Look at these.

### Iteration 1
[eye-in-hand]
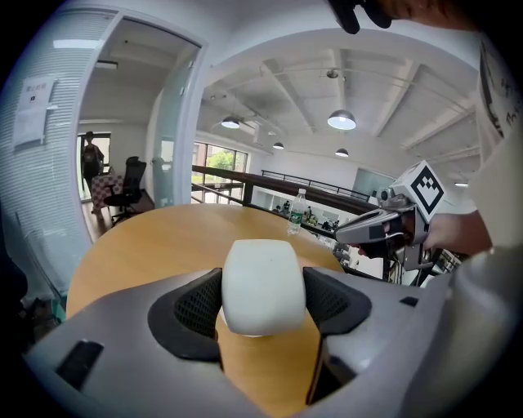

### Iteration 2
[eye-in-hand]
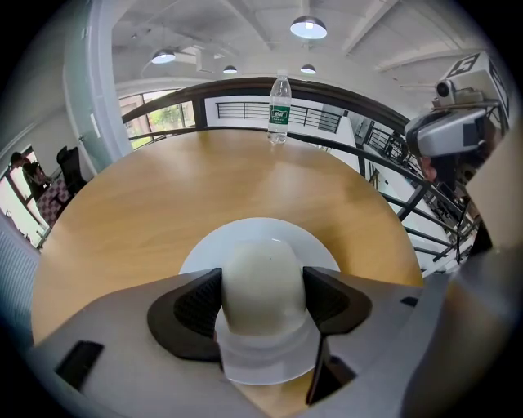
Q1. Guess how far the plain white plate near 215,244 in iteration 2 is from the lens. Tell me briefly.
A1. About 0.4 feet from the camera.

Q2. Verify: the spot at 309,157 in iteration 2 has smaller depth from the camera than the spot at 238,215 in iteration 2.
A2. No

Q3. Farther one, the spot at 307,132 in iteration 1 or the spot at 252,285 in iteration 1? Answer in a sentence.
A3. The spot at 307,132 in iteration 1 is further away.

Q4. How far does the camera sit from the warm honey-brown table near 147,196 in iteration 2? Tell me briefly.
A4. Close to 0.6 feet.

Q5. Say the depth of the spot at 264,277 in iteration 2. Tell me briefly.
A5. Around 0.2 feet.

